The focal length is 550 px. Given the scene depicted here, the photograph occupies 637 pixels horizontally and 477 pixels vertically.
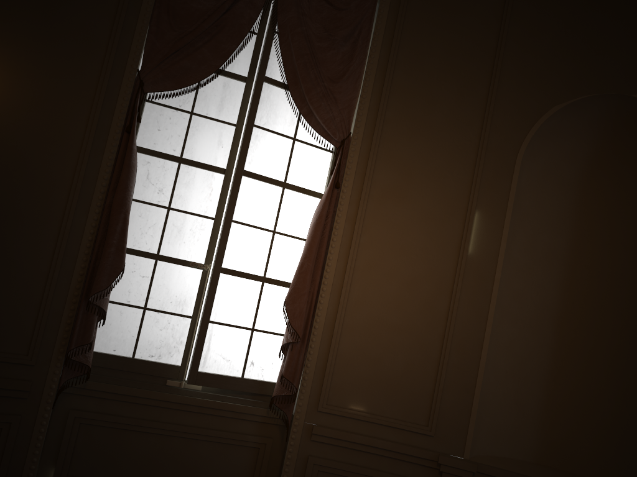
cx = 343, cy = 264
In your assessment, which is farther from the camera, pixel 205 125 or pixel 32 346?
pixel 205 125

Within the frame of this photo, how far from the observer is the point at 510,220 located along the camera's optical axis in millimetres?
3318

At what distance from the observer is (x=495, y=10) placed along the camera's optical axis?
138 inches

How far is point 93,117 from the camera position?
3026 mm

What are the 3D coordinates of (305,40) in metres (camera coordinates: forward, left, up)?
(3.46, 0.24, 1.41)

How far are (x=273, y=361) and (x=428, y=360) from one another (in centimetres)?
98

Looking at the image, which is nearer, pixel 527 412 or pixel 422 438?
pixel 422 438

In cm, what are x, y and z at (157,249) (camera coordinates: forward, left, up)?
(338, 114, 9)

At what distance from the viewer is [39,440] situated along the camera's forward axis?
9.58 ft

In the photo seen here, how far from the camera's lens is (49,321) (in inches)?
116

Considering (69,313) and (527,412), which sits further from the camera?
(527,412)

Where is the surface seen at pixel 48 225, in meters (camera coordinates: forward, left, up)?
(2.94, 1.58, 0.20)

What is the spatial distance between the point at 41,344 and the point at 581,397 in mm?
3151

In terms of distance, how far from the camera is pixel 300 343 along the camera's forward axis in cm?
327

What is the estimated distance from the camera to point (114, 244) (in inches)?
116

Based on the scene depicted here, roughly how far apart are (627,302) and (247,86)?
273cm

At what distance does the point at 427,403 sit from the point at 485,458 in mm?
493

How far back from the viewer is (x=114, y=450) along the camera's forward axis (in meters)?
3.26

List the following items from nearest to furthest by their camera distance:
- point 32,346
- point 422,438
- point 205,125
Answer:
point 32,346 < point 422,438 < point 205,125

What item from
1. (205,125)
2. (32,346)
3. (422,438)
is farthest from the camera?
(205,125)

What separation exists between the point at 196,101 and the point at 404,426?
7.78 feet

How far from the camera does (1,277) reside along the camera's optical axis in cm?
283

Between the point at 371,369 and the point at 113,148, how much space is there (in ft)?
6.40
